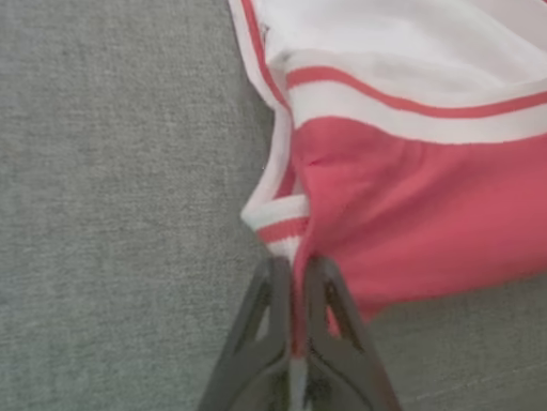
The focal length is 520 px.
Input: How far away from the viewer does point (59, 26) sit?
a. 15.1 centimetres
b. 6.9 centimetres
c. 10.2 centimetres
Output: a. 15.1 centimetres
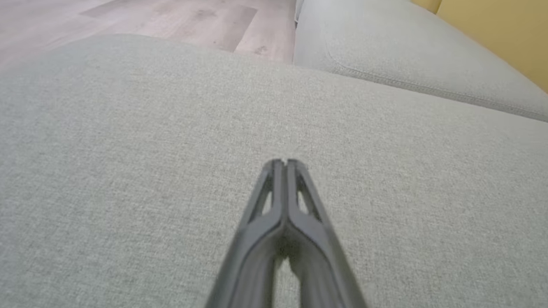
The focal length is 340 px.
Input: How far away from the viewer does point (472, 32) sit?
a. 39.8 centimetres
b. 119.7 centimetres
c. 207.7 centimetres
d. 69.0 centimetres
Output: b. 119.7 centimetres
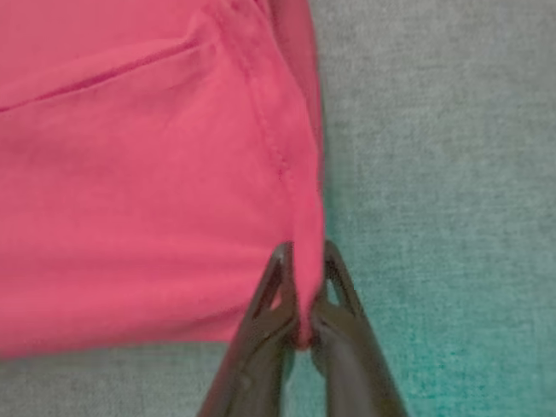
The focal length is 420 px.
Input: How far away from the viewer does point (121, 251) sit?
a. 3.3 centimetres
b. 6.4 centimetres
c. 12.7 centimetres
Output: c. 12.7 centimetres
